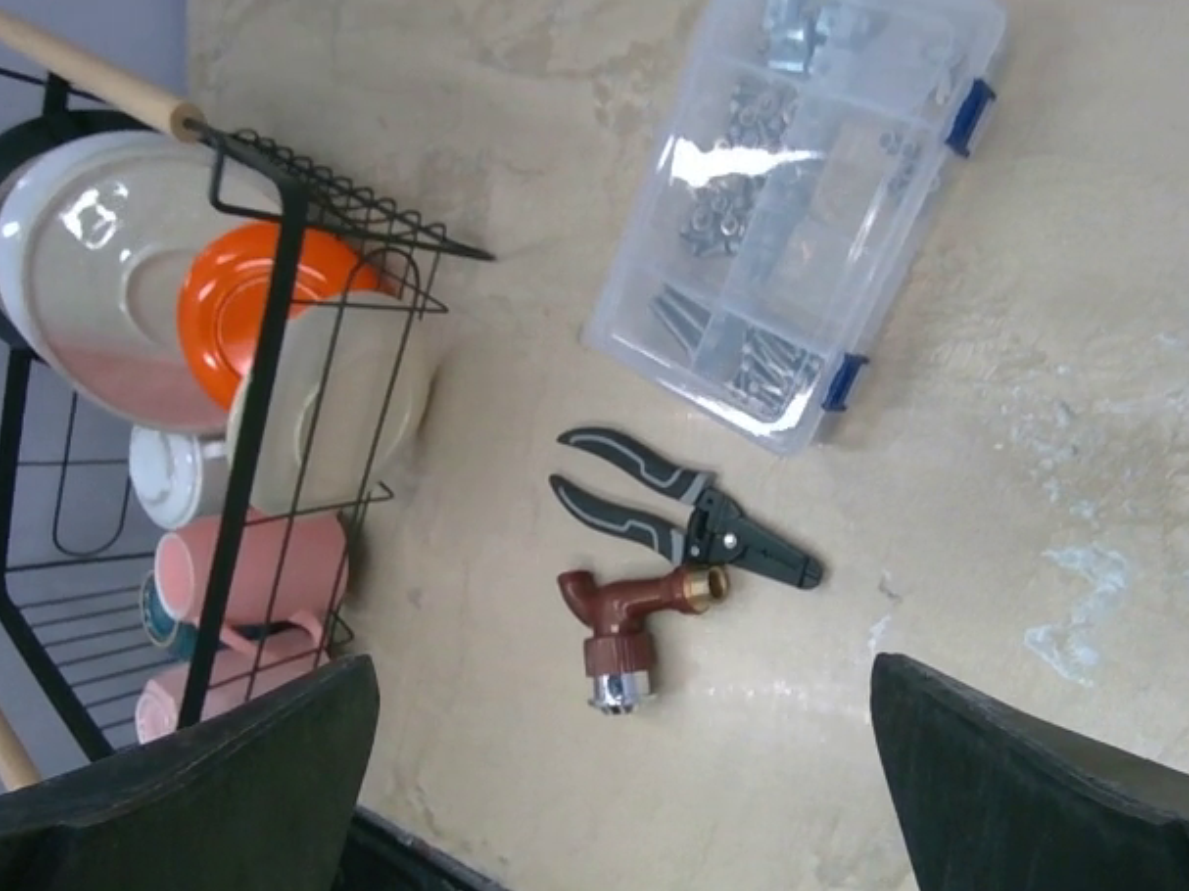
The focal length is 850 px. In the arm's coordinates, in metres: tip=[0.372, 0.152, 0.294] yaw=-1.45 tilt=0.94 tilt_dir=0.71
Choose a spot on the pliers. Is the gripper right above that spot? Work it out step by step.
Pliers: at (721, 537)
Where the gripper would land: (1000, 536)
Error right in the image ≈ -0.136 m
Error up in the image ≈ -0.007 m
Image right, in the arm's axes = (cos(yaw), sin(yaw)) = (cos(-1.45), sin(-1.45)) = (0.121, -0.993)
Image up, in the arm's axes = (-sin(yaw), cos(yaw)) = (0.993, 0.121)
Move = error right × image right + error up × image up = -0.136 × (0.121, -0.993) + (-0.007) × (0.993, 0.121) = (-0.023, 0.134) m
New position = tip + move = (0.372, 0.152) + (-0.023, 0.134) = (0.349, 0.286) m
Distance to move = √((-0.023)² + 0.134²) = 0.136 m
Lined up (within 0.02 m)? 0.136 ≥ 0.02, so no
